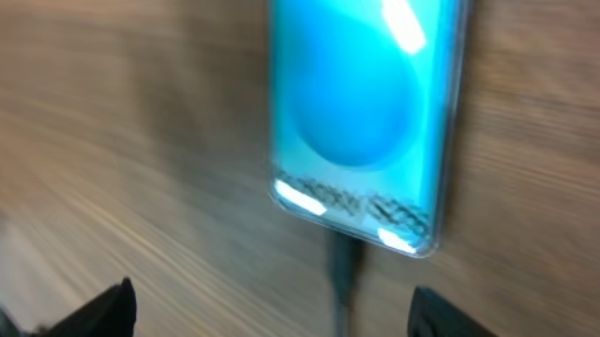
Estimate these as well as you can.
More than 60 centimetres between the camera and point [92, 88]? Answer yes or no.
no
Is point [47, 209] further away from the camera than point [190, 290]? Answer yes or no.
yes
How far is point [477, 225] located from point [47, 209] (cm)? Roughly is fine. Say it as you would aloud.
thirty-seven centimetres
Say the depth of point [477, 225]. I need it in cm. Roughly is fine. Say it as you would aloud.
fourteen centimetres
